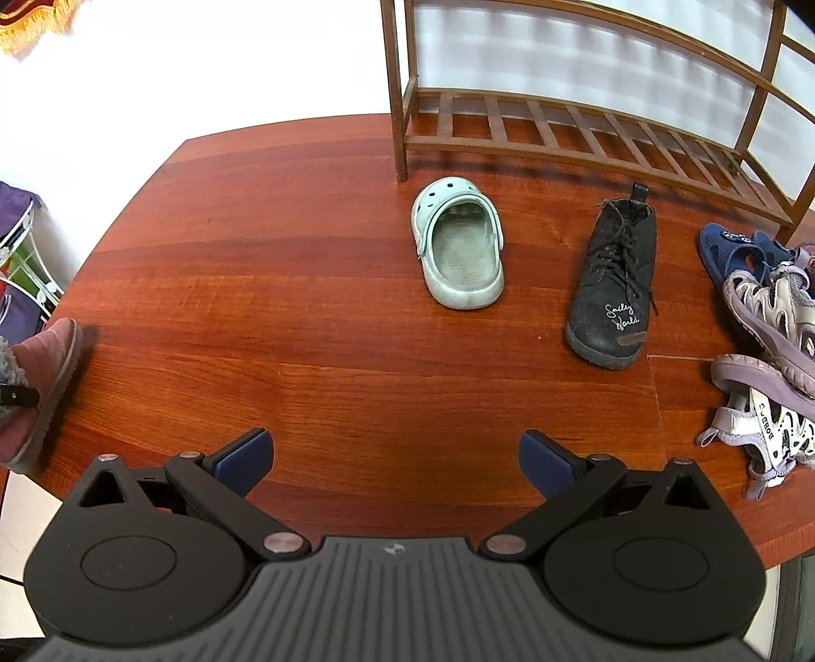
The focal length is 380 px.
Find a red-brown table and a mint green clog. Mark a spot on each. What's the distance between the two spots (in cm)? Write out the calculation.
Red-brown table: pixel (306, 306), depth ~ 35.2 cm
Mint green clog: pixel (459, 245), depth ~ 36.0 cm
Gap across the image ~ 15.9 cm
Depth gap = 36.0 - 35.2 = 0.8 cm
Total distance = sqrt(gap across the image**2 + depth gap**2) = sqrt(15.9**2 + 0.8**2) = 15.9 cm
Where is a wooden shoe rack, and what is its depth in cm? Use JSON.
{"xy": [561, 117], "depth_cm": 53.7}
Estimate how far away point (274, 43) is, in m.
0.476
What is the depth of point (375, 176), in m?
0.469
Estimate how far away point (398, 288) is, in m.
0.356
